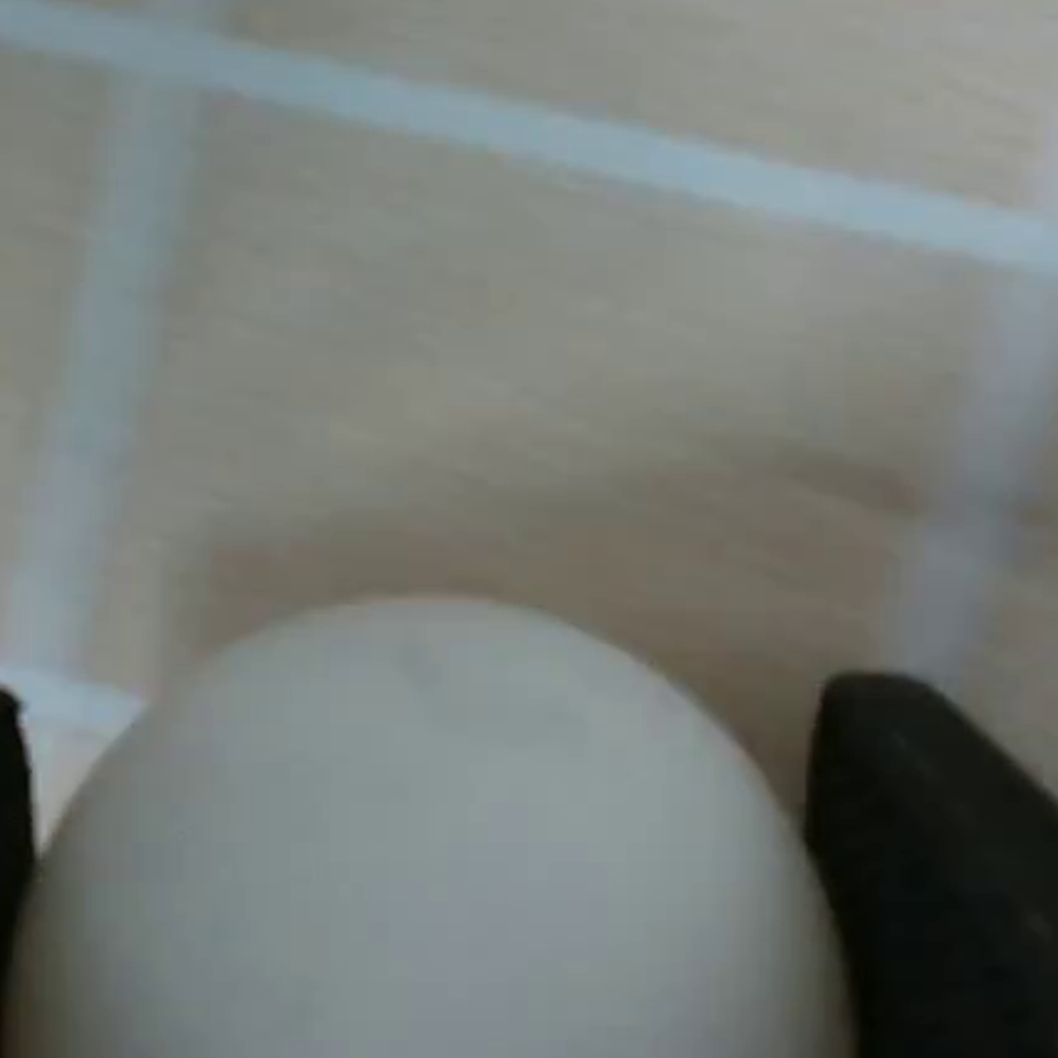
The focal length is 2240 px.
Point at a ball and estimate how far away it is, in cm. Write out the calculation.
Location: (427, 893)
Endpoints: (45, 858), (806, 858)
Span in the image = 806 - 45 = 761 px
Real span ~ 3.4 cm
Distance from the camera = focal length * real span / span in the image = 2240 * 3.4 / 761 = 10.0 cm
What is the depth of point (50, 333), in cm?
12.2
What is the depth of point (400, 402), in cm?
11.9
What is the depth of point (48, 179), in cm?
12.0
